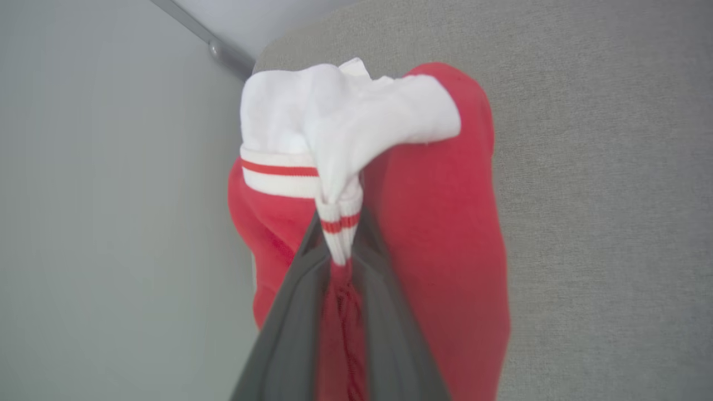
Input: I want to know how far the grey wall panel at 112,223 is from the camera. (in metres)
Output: 0.333
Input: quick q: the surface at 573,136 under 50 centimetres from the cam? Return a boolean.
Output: true
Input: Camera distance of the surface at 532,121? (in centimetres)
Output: 25.4
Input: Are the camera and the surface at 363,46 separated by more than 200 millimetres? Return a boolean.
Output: true
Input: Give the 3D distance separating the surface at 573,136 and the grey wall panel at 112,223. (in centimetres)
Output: 52.1
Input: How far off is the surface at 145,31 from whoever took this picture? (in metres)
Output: 0.398
